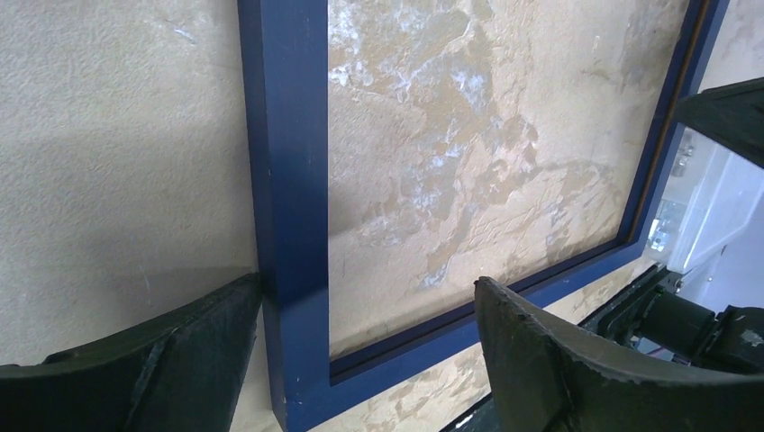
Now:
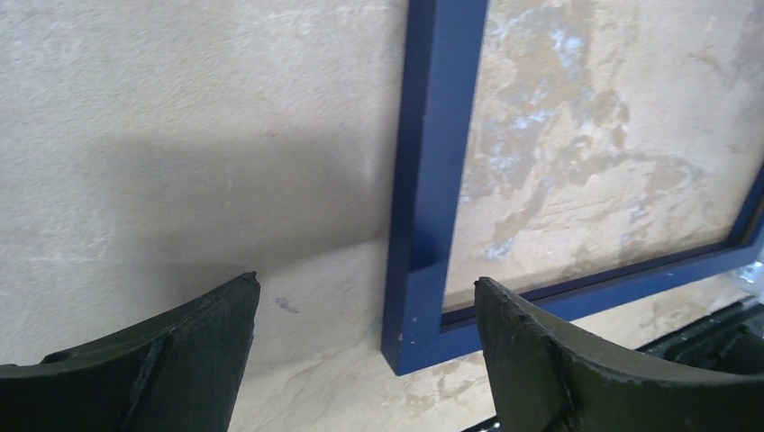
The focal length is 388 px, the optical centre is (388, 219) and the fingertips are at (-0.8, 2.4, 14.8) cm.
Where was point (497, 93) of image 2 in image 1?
[410, 140]
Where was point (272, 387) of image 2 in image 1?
out of view
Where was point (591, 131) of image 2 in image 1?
[505, 155]
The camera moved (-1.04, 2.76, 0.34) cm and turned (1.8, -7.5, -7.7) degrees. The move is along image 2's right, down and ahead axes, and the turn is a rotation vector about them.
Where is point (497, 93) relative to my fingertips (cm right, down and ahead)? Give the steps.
Match in image 1: (410, 140)
Lens distortion: small
Without the rotation = (410, 140) rotated by (-1.8, 7.5, 7.7) degrees = (471, 158)
Shift in y = 158 - 93 = 65 px
Pixels from centre = 158 - 219 = -61 px
Depth = (focal length × move down - pixels from centre × move ahead) / shift = (388 × 2.76 - (-61) × 0.34) / 65 = (1070.88 - (-20.74)) / 65 = 1091.62 / 65 = 16.8 cm
Right of the camera = (x - centre x) × depth / focal length = (497 - 388) × 16.8 / 388 = 4.7 cm
Down from the camera = (y - centre y) × depth / focal length = (93 - 219) × 16.8 / 388 = -5.5 cm
From the fingertips = (right, down, depth) - fingertips = (4.7, -5.5, 16.8) - (-0.8, 2.4, 14.8) = (5.5, -7.9, 2.0) cm
Between the fingers? no
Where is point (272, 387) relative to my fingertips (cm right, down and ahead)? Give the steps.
Match in image 1: out of view, so can't triangulate
Estimated depth ≈ 17.4 cm
Right of the camera = (x - centre x) × depth / focal length = (272 - 388) × 17.4 / 388 = -5.2 cm
Down from the camera = (y - centre y) × depth / focal length = (387 - 219) × 17.4 / 388 = 7.5 cm
From the fingertips = (right, down, depth) - fingertips = (-5.2, 7.5, 17.4) - (-0.8, 2.4, 14.8) = (-4.4, 5.1, 2.6) cm
Between the fingers? no
